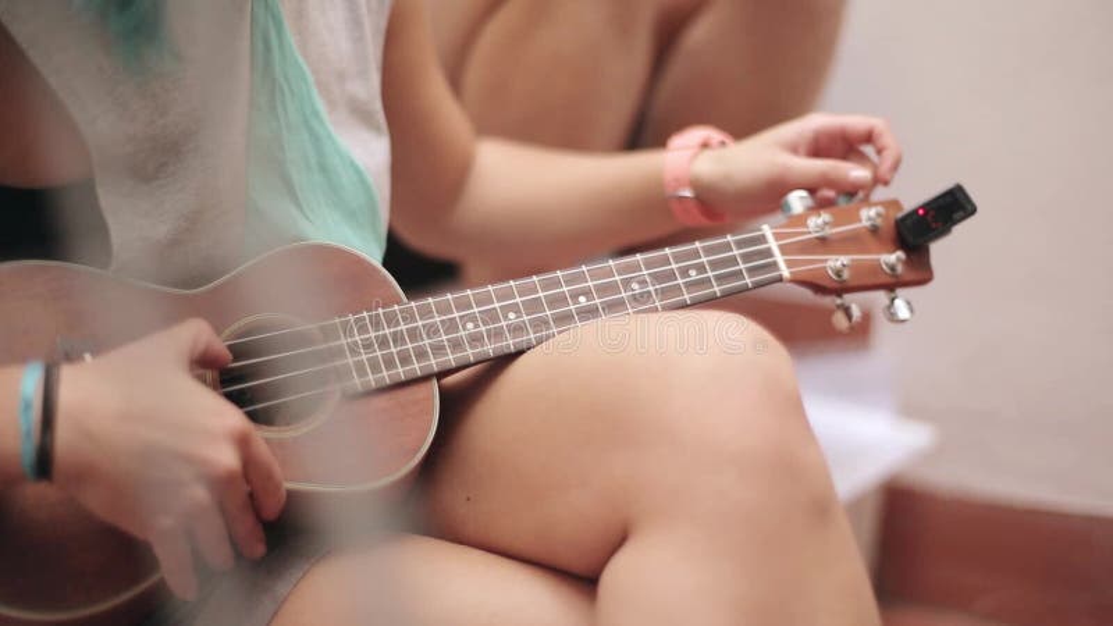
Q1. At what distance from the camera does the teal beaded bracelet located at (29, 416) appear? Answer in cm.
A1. Approximately 62.4 centimetres

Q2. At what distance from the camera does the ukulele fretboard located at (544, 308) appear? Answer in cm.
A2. Approximately 80.4 centimetres

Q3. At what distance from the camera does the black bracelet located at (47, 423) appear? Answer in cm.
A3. Approximately 62.8 centimetres

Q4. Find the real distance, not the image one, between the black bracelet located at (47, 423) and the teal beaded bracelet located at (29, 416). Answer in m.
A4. Approximately 0.008 metres

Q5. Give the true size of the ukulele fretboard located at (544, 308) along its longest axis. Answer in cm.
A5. Approximately 25.4 centimetres

